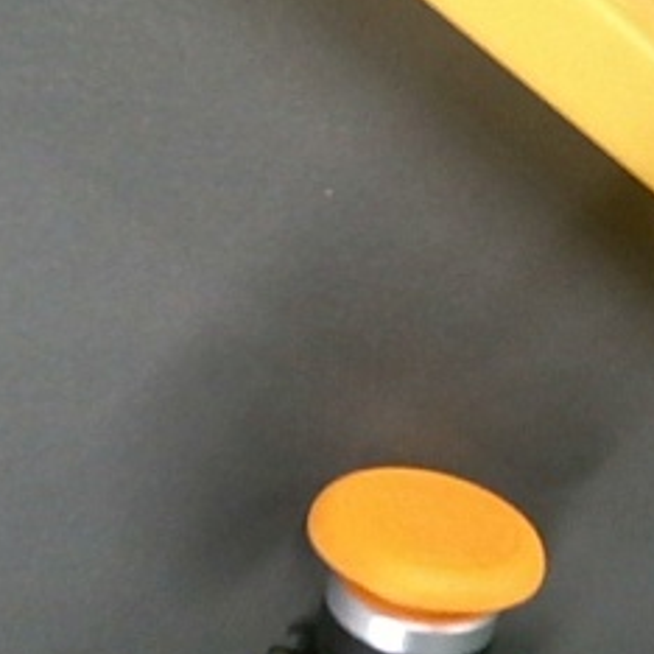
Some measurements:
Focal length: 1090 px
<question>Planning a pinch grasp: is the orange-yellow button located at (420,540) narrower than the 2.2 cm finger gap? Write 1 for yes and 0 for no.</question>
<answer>0</answer>
